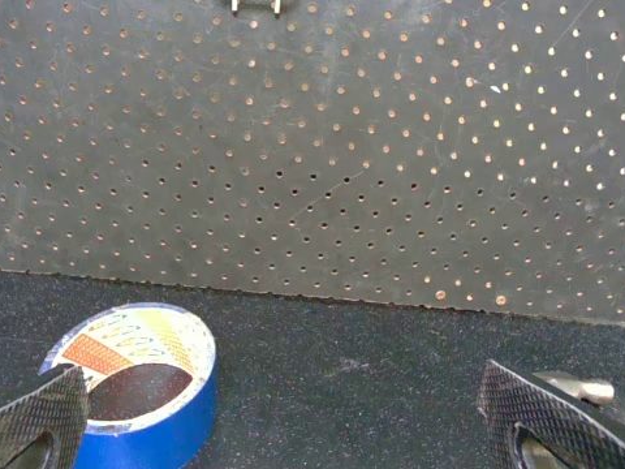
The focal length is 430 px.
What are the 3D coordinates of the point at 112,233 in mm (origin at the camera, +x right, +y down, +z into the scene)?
(-164, -1, 339)

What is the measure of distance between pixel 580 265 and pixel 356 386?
0.214 meters

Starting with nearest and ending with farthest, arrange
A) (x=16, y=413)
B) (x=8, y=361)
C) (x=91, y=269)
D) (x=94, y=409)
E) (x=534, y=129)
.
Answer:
(x=16, y=413), (x=94, y=409), (x=8, y=361), (x=534, y=129), (x=91, y=269)

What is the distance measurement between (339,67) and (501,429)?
0.852ft

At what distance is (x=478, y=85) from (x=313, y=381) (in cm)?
23.4

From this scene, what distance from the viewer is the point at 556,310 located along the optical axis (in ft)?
1.217

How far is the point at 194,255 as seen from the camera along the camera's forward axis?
0.347 meters

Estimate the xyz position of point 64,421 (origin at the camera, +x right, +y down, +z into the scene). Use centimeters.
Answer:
(-5.1, 3.8, 8.3)

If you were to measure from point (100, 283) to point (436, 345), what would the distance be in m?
0.278

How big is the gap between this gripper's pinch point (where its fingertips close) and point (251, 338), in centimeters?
22.4

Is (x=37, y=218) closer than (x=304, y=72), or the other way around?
(x=304, y=72)

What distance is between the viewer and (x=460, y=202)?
33.6 cm

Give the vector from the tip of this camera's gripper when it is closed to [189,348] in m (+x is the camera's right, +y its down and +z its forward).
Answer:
(-0.071, 0.040, 0.164)

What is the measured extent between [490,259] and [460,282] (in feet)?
0.096

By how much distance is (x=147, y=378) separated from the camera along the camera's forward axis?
0.892 feet

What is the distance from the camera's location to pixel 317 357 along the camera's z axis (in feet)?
1.001

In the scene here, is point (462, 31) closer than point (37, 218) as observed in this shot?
Yes

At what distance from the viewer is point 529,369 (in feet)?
1.047

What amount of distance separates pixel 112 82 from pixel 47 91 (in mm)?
50

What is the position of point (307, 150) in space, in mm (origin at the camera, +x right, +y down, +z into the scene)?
(-4, -62, 318)

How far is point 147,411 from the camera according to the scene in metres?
0.251

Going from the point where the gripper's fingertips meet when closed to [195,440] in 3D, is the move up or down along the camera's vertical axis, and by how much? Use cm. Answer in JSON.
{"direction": "down", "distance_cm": 8.0}

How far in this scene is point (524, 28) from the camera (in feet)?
0.965

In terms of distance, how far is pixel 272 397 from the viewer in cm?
27.0

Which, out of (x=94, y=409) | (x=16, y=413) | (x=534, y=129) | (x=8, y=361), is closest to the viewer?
(x=16, y=413)

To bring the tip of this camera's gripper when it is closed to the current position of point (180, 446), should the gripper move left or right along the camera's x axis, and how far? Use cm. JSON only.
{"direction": "left", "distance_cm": 6.1}
